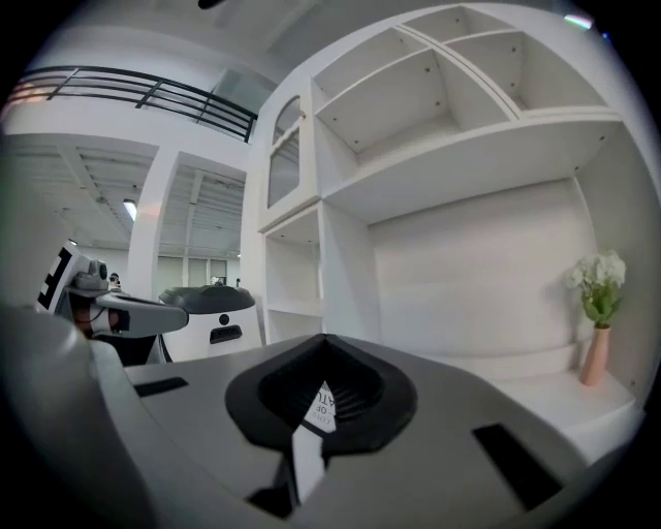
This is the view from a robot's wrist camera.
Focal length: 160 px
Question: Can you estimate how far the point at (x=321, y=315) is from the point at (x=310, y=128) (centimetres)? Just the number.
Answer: 49.8

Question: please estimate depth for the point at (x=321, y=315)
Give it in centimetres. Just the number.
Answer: 32.2

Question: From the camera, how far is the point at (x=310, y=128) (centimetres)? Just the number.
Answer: 36.7

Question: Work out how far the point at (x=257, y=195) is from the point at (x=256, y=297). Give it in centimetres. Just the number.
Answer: 83.7

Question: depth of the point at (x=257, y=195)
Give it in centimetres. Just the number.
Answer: 121.2

